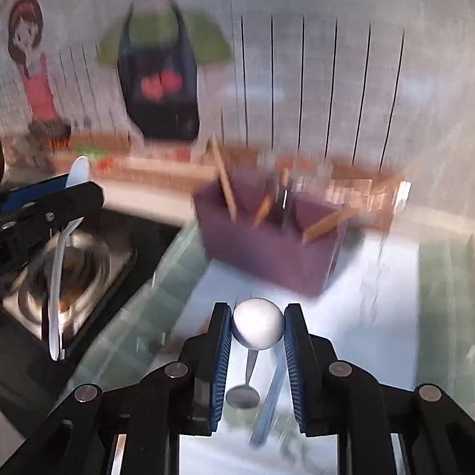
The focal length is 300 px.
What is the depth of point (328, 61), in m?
0.324
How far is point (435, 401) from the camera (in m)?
0.056
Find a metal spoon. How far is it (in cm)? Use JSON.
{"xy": [243, 397], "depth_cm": 28.8}
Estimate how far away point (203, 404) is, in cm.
6.8
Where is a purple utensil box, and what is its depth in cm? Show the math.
Location: (265, 251)
Edge pixels: (194, 200), (337, 257)
Apparent size = √((337 - 194)² + (257 - 200)²) = 154 px
Actual size ≈ 18.2 cm
Depth = focal length · actual size / apparent size = 300 · 18.2 / 154 = 35.5 cm
